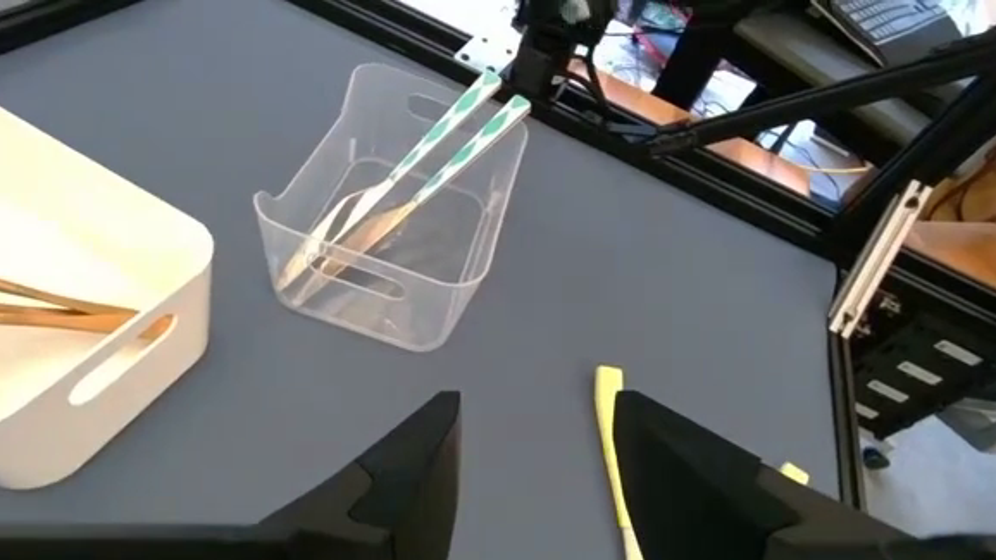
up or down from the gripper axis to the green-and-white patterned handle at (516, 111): up
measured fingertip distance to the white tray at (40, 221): 37.4 cm
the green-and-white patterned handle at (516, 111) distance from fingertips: 35.3 cm
